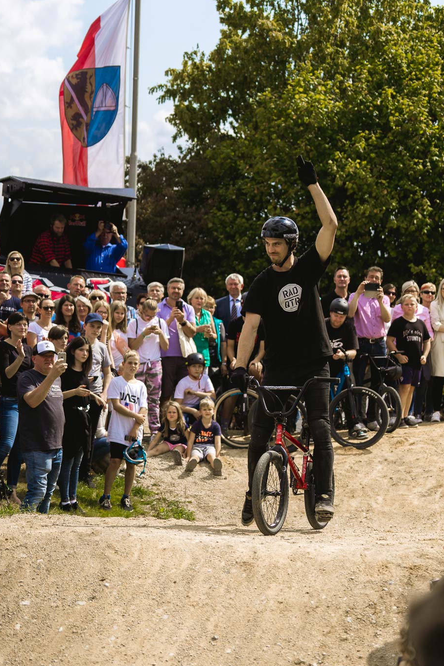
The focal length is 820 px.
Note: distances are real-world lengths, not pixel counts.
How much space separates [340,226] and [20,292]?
559 inches

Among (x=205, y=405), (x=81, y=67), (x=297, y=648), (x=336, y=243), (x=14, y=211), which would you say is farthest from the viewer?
(x=336, y=243)

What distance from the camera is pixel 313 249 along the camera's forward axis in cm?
634

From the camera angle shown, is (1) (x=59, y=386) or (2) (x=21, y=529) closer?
(2) (x=21, y=529)

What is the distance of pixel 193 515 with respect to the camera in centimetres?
938

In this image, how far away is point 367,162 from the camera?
75.7 ft

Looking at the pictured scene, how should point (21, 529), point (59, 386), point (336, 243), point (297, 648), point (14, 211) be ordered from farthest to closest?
point (336, 243) > point (14, 211) > point (59, 386) > point (21, 529) > point (297, 648)

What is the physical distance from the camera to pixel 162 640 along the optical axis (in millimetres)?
4972

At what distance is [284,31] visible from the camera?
92.5 feet

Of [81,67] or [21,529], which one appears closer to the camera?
[21,529]

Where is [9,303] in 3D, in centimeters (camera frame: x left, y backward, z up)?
(263, -1011, 37)

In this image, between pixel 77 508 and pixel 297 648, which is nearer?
pixel 297 648

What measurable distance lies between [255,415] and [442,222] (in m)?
17.1

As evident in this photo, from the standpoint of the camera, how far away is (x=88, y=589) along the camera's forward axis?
5.41 metres

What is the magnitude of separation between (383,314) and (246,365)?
5308 mm

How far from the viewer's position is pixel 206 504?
9689 mm

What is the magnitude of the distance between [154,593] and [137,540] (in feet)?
2.16

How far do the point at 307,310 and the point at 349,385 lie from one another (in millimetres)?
4702

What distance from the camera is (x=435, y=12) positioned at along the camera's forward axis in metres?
28.7

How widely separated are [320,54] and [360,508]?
21.5 metres

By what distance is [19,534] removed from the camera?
6098 millimetres

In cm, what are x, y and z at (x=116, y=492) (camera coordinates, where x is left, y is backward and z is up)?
(125, -966, -188)

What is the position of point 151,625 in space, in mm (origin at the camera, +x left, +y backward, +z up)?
(433, -5085, -1808)
